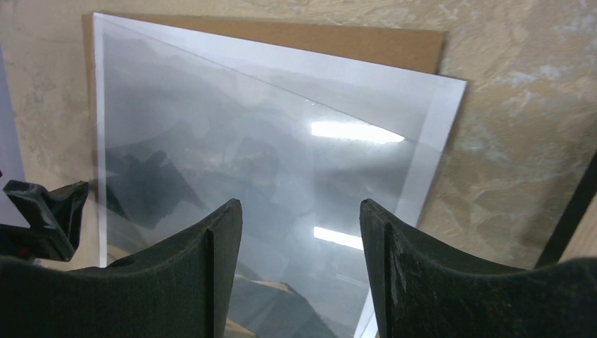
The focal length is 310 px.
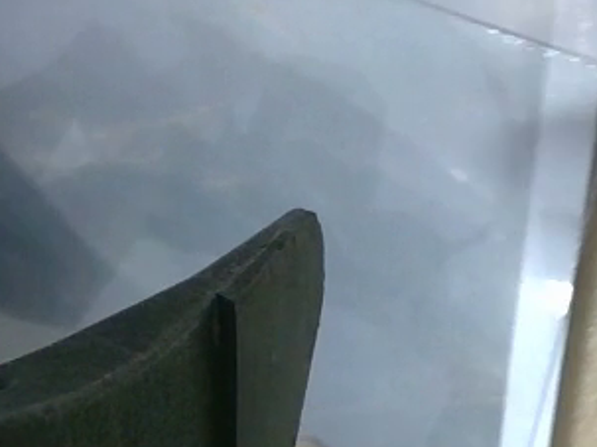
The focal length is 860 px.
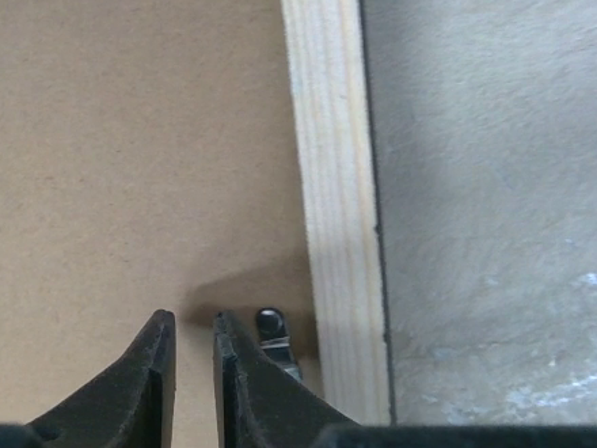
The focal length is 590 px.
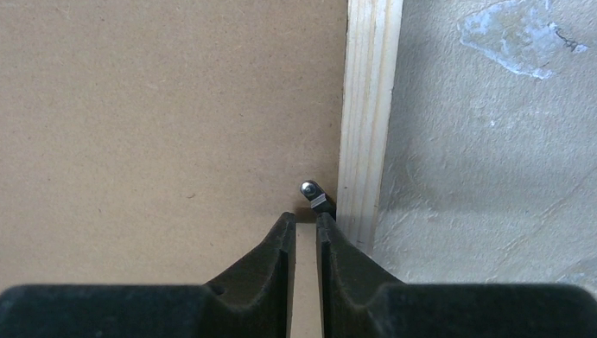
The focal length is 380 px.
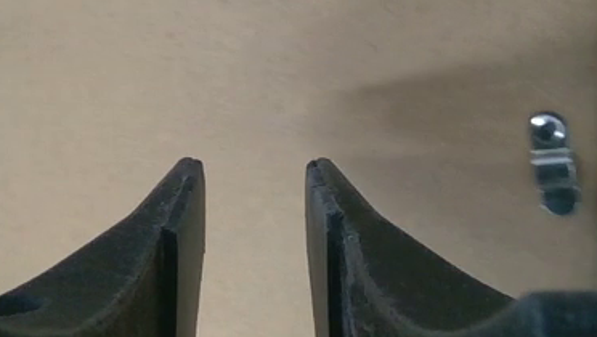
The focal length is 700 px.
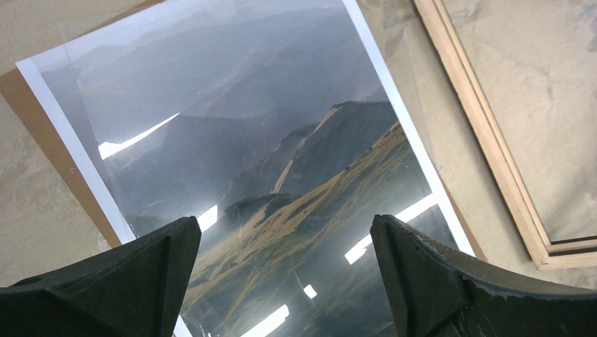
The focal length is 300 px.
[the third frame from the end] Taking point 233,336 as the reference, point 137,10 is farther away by 9 centimeters.
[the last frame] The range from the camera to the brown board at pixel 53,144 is 26 centimeters.
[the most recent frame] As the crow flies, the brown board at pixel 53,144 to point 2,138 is 4 centimeters.
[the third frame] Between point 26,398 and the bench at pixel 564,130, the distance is 16 centimeters.
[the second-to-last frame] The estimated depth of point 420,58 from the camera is 17 centimeters.
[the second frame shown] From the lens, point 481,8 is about 16 centimeters away.
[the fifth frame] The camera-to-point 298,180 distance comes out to 19 centimeters.
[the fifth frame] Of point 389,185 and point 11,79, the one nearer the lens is point 389,185.
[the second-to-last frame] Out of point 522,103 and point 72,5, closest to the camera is point 522,103.
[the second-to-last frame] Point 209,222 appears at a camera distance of 21 centimeters.
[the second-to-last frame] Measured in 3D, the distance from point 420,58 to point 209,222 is 8 centimeters.
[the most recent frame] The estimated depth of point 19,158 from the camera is 26 centimeters.
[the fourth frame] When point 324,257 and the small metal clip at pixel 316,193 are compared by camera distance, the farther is the small metal clip at pixel 316,193.
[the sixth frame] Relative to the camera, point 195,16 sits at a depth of 27 centimeters.
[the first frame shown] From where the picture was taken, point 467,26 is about 14 centimeters away.
